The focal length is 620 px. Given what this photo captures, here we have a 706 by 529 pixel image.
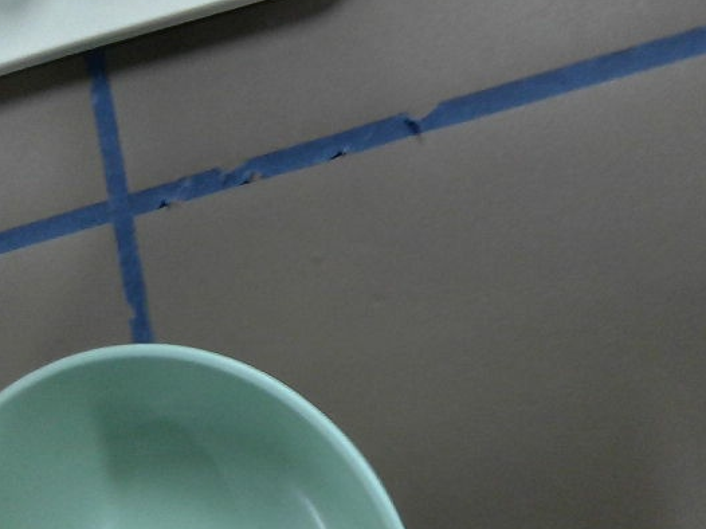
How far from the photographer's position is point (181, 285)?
25.2 centimetres

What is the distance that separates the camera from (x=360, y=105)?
0.240m

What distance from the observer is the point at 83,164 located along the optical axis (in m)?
0.271

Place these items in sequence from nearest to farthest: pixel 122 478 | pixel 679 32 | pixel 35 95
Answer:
pixel 122 478
pixel 679 32
pixel 35 95

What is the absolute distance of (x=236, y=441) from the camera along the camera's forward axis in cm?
18.9

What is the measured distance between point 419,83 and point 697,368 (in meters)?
0.139

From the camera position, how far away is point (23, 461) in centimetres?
18.3

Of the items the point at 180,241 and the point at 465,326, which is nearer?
the point at 465,326

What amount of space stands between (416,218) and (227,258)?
0.077 meters

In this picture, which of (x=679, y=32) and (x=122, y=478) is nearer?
(x=122, y=478)

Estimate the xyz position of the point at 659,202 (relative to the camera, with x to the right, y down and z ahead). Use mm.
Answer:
(104, -21, 209)

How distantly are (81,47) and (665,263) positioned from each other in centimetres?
24.9

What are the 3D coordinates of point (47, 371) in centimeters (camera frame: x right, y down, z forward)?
(-8.6, 3.0, 17.6)

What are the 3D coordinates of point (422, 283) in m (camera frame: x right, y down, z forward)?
(0.025, 0.007, 0.227)

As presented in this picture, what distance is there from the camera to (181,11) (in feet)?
0.841

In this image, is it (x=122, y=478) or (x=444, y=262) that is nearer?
(x=122, y=478)

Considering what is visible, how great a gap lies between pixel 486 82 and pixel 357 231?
0.072m

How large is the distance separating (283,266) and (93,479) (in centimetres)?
9.8

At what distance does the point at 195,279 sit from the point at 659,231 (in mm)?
173

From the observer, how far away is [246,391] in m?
0.184

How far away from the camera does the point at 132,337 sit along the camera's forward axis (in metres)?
0.256

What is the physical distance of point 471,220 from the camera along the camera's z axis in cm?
22.5

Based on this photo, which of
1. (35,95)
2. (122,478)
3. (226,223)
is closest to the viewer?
(122,478)
